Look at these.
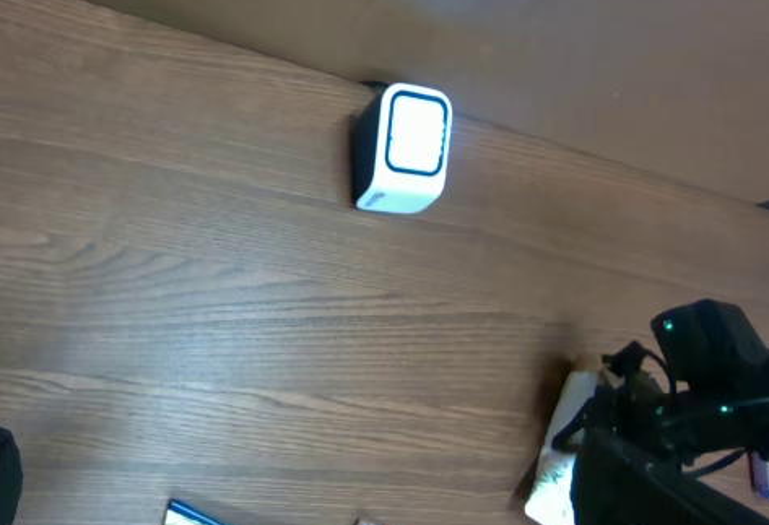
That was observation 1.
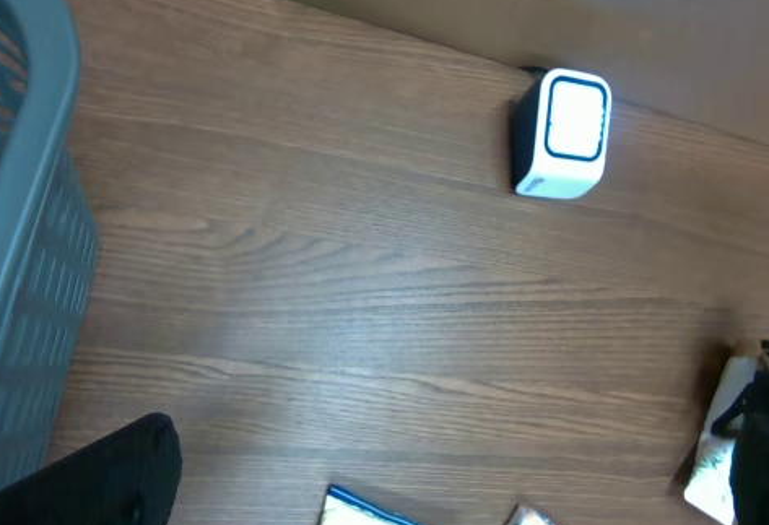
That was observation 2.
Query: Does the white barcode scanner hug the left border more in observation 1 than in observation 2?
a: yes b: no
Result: a
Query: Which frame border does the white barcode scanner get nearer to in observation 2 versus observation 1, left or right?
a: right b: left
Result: a
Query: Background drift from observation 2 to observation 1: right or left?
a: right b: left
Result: b
